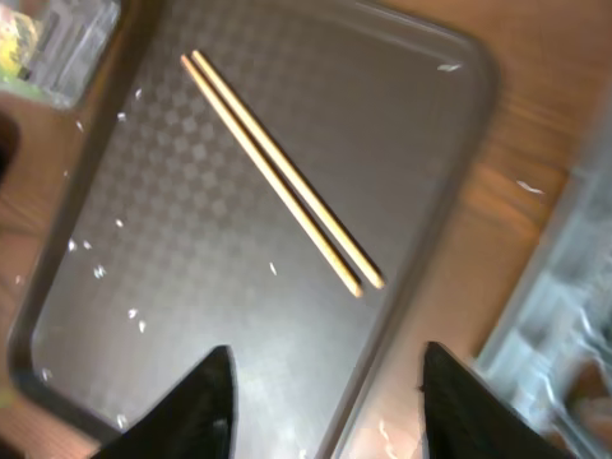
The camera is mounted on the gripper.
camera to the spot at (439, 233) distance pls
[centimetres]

about 30.3 centimetres

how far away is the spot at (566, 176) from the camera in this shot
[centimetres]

about 28.3 centimetres

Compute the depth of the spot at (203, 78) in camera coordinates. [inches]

about 13.7 inches

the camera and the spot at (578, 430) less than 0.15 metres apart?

no

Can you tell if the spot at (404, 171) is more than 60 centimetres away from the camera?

no

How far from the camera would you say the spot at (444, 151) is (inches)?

about 11.8 inches

